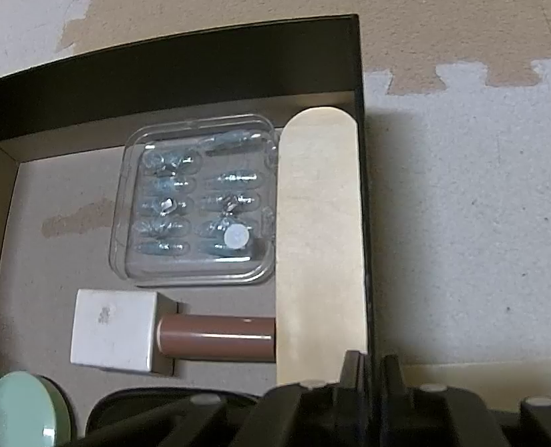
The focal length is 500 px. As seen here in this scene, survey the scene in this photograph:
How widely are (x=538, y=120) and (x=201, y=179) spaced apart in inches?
6.08

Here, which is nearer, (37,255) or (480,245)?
(480,245)

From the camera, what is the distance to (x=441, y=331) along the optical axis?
0.586 feet

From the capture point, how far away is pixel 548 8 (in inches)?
8.67

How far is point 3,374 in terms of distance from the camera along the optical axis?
0.213 meters

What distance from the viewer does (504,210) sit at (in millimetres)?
189

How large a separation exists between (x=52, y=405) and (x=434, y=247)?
17.4 cm

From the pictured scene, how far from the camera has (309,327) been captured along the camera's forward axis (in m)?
0.173

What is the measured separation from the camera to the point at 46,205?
0.239 meters

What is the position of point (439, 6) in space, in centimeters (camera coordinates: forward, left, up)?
(23.4, -8.2, 11.6)

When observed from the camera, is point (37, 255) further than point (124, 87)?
Yes

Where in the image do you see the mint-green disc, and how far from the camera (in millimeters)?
(21, 417), 187 millimeters

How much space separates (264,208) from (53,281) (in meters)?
0.111

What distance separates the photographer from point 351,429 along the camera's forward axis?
0.084 m

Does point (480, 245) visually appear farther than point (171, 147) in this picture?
No

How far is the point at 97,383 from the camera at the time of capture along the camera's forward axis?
0.656 feet

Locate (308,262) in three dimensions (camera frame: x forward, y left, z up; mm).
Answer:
(182, -12, -14)

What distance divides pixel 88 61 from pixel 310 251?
117mm
